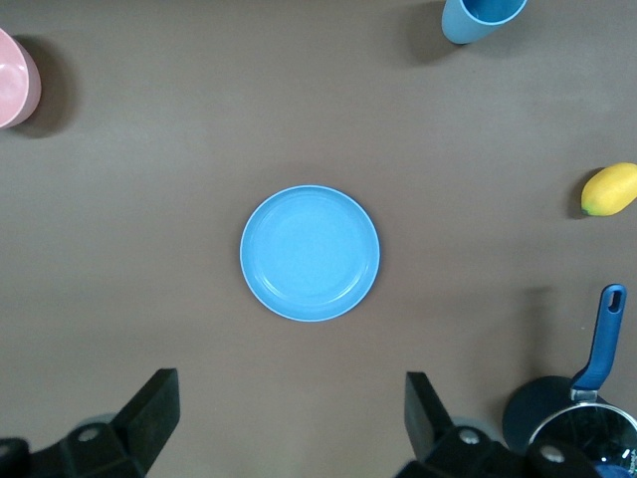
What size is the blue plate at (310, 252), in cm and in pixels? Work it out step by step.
True size ≈ 20.0 cm
Opposite edges: (239, 253), (380, 253)
Size in pixels = 380 - 239 = 141 px
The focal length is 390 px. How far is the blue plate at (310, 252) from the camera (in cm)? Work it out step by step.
Distance = focal length · true size / size in pixels = 390 · 20.0 / 141 = 55.3 cm
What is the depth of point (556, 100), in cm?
53.0
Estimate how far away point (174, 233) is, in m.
0.565
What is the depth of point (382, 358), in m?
0.595
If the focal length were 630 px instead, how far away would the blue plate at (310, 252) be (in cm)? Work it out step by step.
Distance = focal length · true size / size in pixels = 630 · 20.0 / 141 = 89.4 cm
